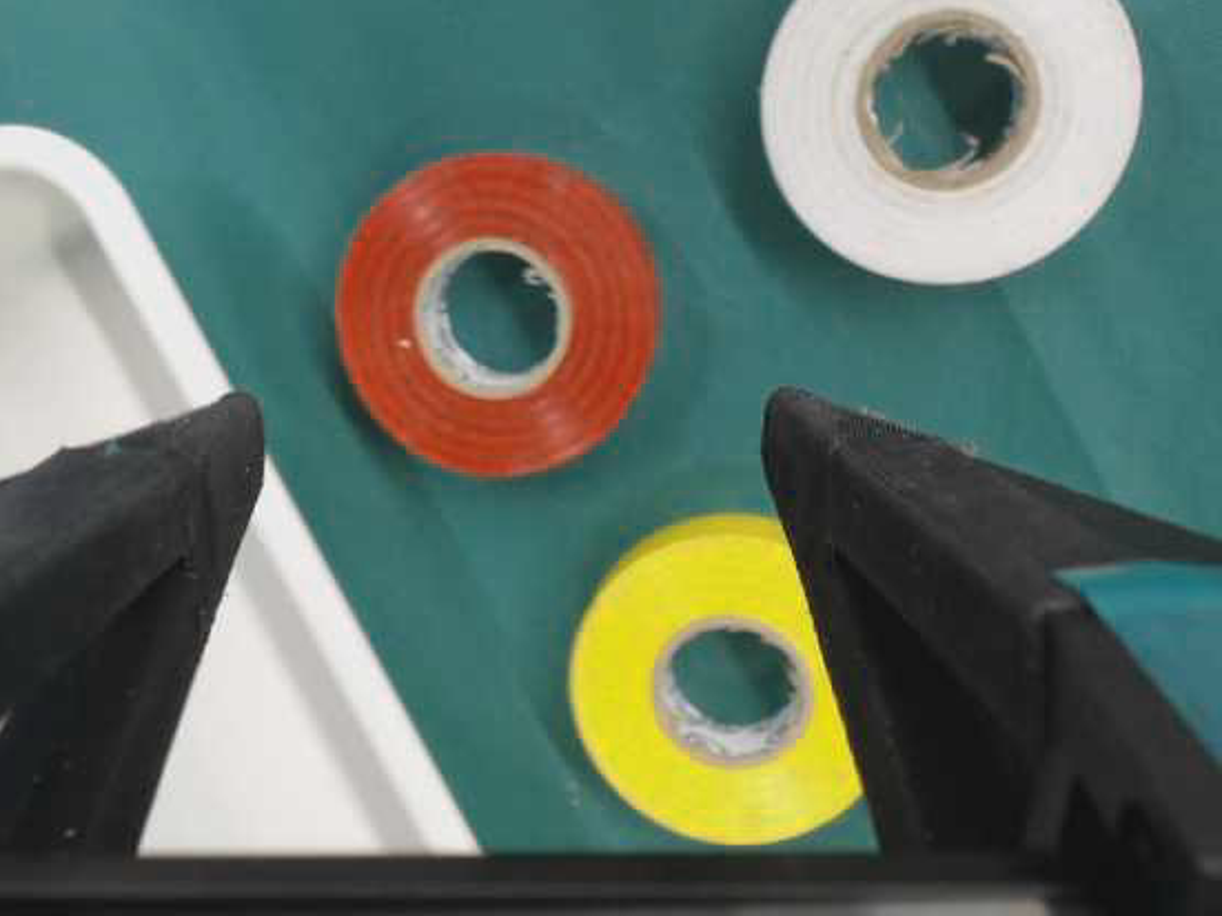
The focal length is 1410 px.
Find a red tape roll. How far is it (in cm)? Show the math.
Pixel: (480, 422)
Opposite edges: (497, 154), (497, 475)
Span in pixels = 475 - 154 = 321 px
True span ≈ 7.3 cm
Distance from the camera = focal length * true span / span in pixels = 1410 * 7.3 / 321 = 32.1 cm
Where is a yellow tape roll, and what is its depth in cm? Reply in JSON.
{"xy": [750, 784], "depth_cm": 32.5}
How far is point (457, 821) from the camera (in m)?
0.317
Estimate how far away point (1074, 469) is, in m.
0.316
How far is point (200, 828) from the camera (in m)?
0.374
